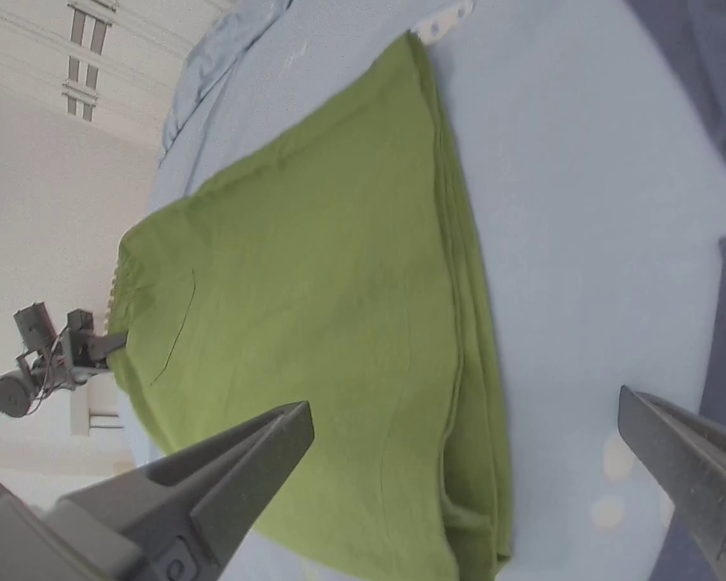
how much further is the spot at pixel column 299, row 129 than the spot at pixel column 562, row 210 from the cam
13.7 centimeters.

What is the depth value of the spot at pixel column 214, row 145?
49.0 centimeters.

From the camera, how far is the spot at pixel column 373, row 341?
13.9 centimeters.

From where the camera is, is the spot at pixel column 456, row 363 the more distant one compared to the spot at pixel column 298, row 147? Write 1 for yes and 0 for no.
0

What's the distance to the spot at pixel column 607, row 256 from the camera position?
8.4 centimeters.

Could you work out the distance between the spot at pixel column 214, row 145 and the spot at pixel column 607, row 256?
55.6 centimeters.

